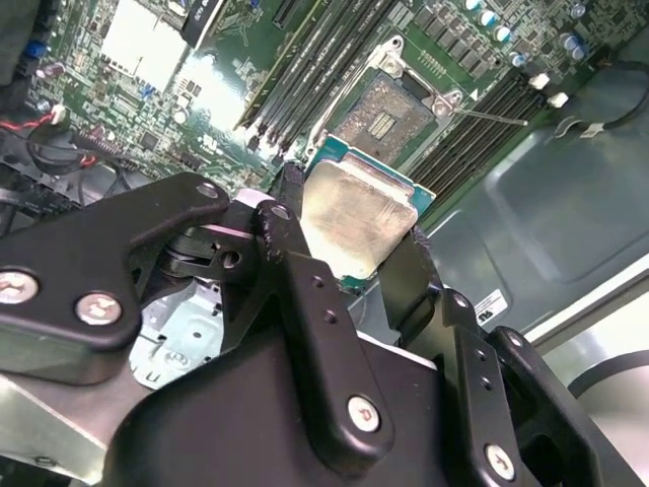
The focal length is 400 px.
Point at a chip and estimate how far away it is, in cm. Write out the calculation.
Position in the image: (359, 218)
Endpoints: (303, 187), (397, 244)
Size in pixels = √((397 - 303)² + (244 - 187)²) = 110 px
Real size ≈ 4.1 cm
Distance from the camera = focal length · real size / size in pixels = 400 · 4.1 / 110 = 14.9 cm
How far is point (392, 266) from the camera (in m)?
0.150
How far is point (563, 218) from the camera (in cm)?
23.3
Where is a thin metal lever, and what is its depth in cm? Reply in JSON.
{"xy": [506, 120], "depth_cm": 28.5}
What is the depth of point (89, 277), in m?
0.063
